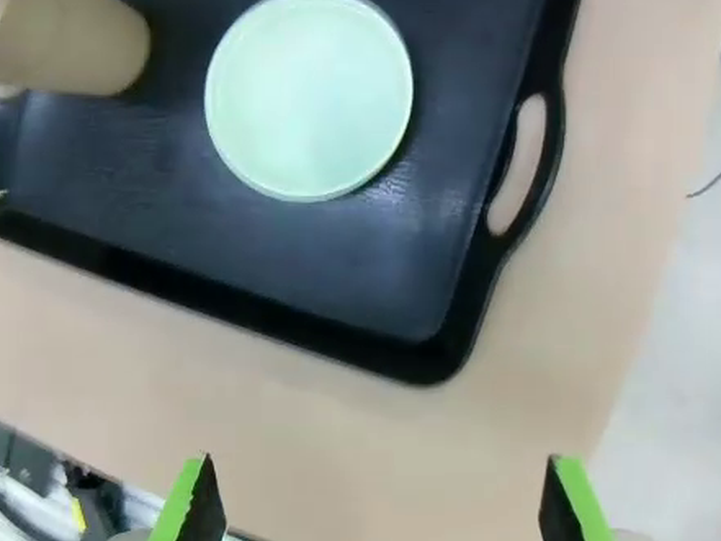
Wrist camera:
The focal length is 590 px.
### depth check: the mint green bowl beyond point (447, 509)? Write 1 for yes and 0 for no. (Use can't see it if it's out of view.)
0

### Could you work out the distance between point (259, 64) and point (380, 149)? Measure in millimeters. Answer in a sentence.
The distance separating point (259, 64) and point (380, 149) is roughly 83 mm.

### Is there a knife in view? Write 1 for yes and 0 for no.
0

